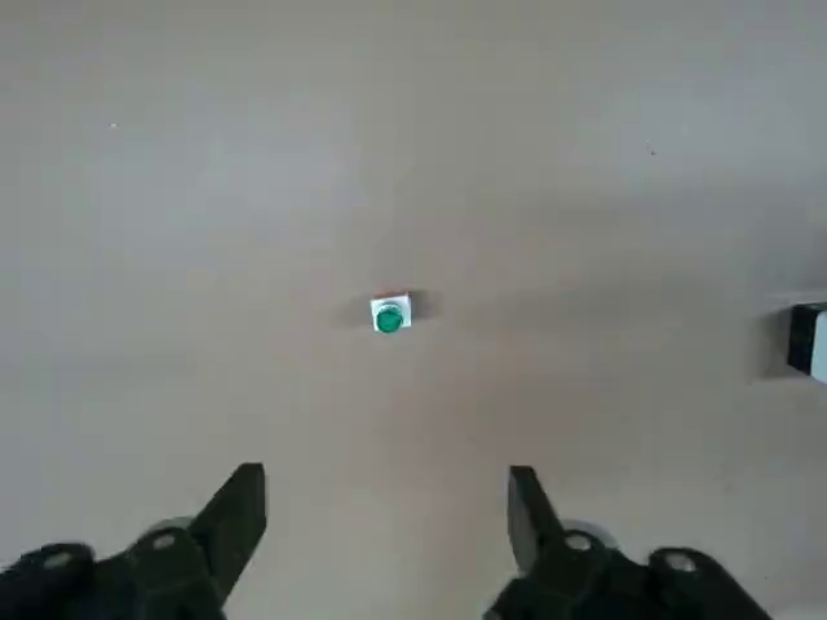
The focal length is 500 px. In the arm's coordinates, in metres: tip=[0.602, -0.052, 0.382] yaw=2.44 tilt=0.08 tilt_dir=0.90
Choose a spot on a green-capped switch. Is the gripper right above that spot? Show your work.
Green-capped switch: pixel (392, 313)
Going straight down, the gripper lands at: (413, 290)
Error right in the image ≈ -0.018 m
Error up in the image ≈ -0.011 m
Image right, in the arm's axes = (cos(yaw), sin(yaw)) = (cos(2.44), sin(2.44)) = (-0.764, 0.645)
Image up, in the arm's axes = (-sin(yaw), cos(yaw)) = (-0.645, -0.764)
Move = error right × image right + error up × image up = -0.018 × (-0.764, 0.645) + (-0.011) × (-0.645, -0.764) = (0.021, -0.003) m
Goal = tip + move = (0.602, -0.052) + (0.021, -0.003) = (0.623, -0.055) m
Length of the move = √(0.021² + (-0.003)²) = 0.021 m
Lined up (within 0.02 m)? 0.021 ≥ 0.02, so no
